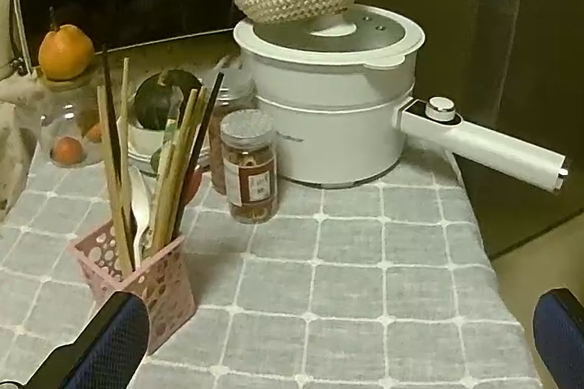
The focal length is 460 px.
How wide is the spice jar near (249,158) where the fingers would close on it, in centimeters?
5.6 cm

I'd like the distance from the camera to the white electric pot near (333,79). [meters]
0.479 m

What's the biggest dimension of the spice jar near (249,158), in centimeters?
12.7 cm

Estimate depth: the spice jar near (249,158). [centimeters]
46.9 cm

